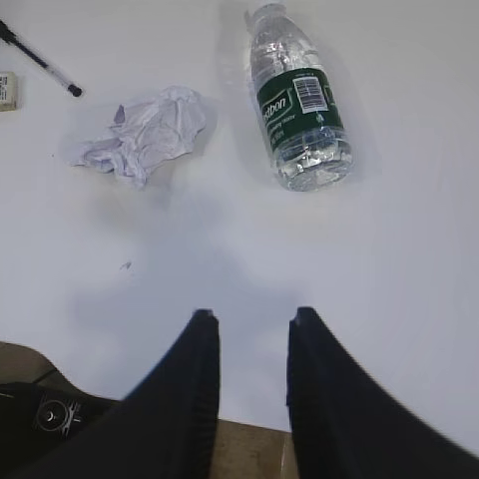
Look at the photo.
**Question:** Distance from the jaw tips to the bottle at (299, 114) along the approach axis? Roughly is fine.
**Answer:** 28 centimeters

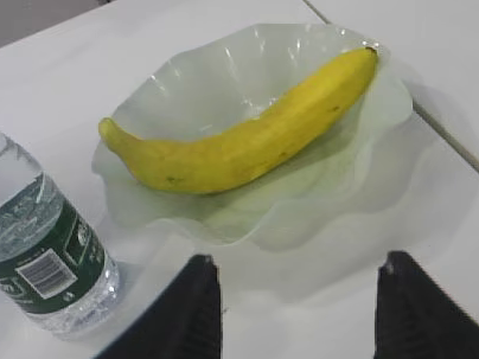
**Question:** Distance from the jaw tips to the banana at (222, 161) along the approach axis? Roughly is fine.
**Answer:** 27 centimeters

